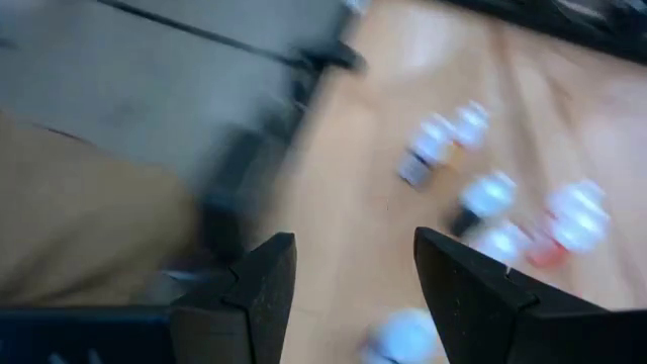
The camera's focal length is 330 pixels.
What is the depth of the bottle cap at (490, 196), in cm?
17.8
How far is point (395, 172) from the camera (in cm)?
21.9
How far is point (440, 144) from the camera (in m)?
0.192
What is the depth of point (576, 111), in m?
0.325
